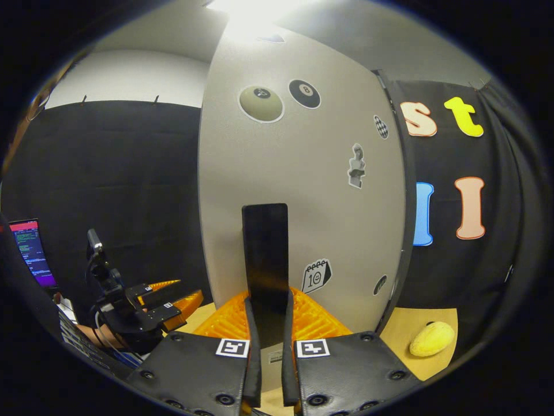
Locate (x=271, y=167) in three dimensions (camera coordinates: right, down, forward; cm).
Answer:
(-0.5, -4.0, 15.5)

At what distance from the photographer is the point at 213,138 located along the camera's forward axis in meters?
0.13

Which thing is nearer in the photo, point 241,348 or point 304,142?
point 241,348

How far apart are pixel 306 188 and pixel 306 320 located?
5.05 inches

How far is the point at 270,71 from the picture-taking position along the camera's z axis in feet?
0.48

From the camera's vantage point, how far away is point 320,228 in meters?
0.18

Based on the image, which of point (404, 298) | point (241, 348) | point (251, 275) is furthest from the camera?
point (404, 298)

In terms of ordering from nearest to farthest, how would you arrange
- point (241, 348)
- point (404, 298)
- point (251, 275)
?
point (241, 348), point (251, 275), point (404, 298)

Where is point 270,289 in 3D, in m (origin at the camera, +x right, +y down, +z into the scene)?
(-0.004, 0.065, 0.119)

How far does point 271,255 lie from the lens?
120 millimetres

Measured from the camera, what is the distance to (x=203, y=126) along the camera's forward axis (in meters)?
0.12

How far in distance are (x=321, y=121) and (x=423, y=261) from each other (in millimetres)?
882

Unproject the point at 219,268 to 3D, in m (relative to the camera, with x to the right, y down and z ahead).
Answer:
(-0.043, 0.052, 0.126)

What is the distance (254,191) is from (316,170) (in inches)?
2.85

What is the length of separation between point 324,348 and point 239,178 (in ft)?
0.45

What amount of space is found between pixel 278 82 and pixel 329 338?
24.4cm

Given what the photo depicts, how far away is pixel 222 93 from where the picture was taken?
12.6 cm

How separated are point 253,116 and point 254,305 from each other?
6.84 inches

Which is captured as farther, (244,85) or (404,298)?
(404,298)

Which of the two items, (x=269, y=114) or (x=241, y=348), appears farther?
(x=269, y=114)

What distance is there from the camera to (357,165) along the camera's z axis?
21.7cm

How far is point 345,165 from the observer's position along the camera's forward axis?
20.4 centimetres

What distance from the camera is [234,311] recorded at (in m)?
0.10
